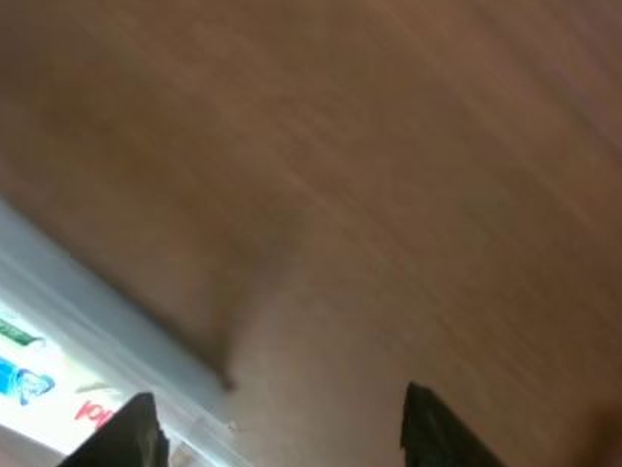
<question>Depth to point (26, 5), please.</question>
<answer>roughly 0.234 m</answer>
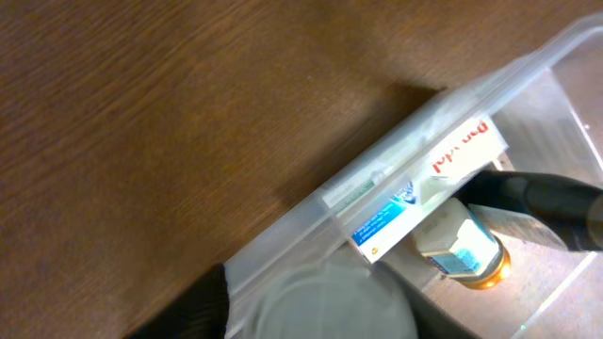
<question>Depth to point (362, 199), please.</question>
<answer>roughly 0.185 m</answer>
